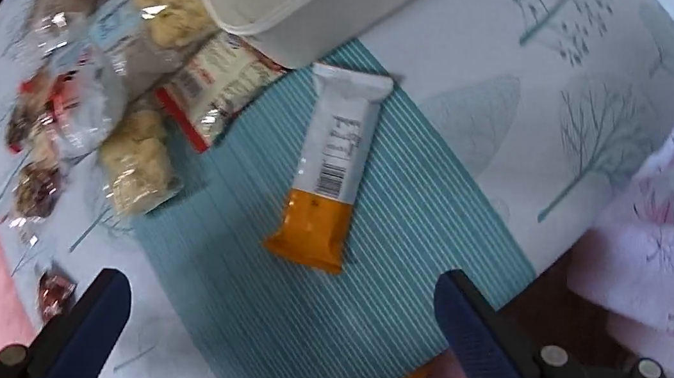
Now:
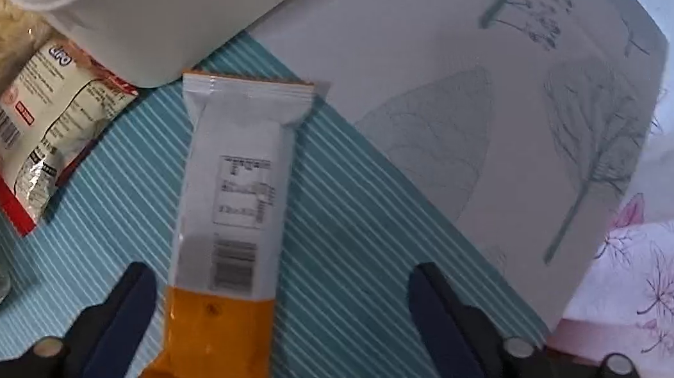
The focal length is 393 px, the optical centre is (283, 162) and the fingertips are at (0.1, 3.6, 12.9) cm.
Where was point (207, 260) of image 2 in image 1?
[316, 174]
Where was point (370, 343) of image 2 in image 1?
[407, 246]
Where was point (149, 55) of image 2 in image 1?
[295, 53]
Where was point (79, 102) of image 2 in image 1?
[246, 74]
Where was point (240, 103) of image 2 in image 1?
[347, 85]
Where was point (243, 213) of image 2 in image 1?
[341, 150]
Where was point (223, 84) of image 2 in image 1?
[338, 72]
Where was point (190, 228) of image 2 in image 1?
[309, 155]
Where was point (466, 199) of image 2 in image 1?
[486, 164]
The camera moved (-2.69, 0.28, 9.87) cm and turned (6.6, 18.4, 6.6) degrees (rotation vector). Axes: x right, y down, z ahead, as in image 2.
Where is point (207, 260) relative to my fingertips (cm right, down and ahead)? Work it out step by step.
Match in image 1: (316, 174)
Lens distortion: small
With the camera's turn undone = (316, 174) rotated by (-6.6, -18.4, -6.6) degrees = (192, 224)
Parallax in y = 224 − 260 = -36 px
Pixels from centre = 224 − 162 = 62 px
Depth = (focal length × move down − pixels from centre × move ahead) / parallax = (393 × 0.28 − 62 × 9.87) / (-36) = (110.04 − 611.94) / (-36) = -501.9 / (-36) = 13.9 cm
Right of the camera ≈ -2.8 cm
Down from the camera ≈ 3.6 cm
From the fingertips = (right, down, depth) − fingertips = (-2.8, 3.6, 13.9) − (0.1, 3.6, 12.9) = (-2.9, 0.0, 1.0) cm
Would closing now pinch that exact spot? maybe
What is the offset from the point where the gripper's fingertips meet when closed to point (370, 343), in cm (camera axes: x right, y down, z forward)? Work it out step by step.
Match in image 1: (407, 246)
Lens distortion: noticeable, but triangulation still works here
With the camera's turn undone = (407, 246) rotated by (-6.6, -18.4, -6.6) degrees = (290, 282)
Parallax in x = 290 − 370 = -80 px
Pixels from centre = 290 − 283 = 7 px
Depth = (focal length × move right − pixels from centre × move ahead) / parallax = (393 × (-2.69) − 7 × 9.87) / (-80) = (-1057.17 − 69.09) / (-80) = -1126.26 / (-80) = 14.1 cm
Right of the camera ≈ 3.4 cm
Down from the camera ≈ 7.2 cm
From the fingertips = (right, down, depth) − fingertips = (3.4, 7.2, 14.1) − (0.1, 3.6, 12.9) = (3.3, 3.6, 1.2) cm
Would closing now pinch that exact spot? no
